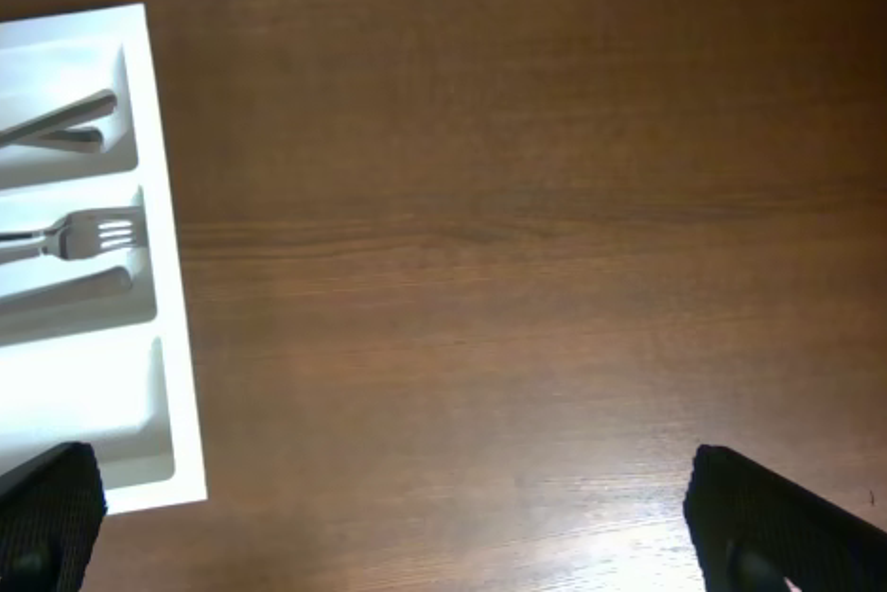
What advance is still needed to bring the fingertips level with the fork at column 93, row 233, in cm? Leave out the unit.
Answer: 33.4
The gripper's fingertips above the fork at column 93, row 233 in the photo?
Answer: no
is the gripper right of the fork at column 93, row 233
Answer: yes
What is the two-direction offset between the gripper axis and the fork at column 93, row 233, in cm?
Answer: left: 21.5; down: 10.2
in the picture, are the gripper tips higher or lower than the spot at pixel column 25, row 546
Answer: higher
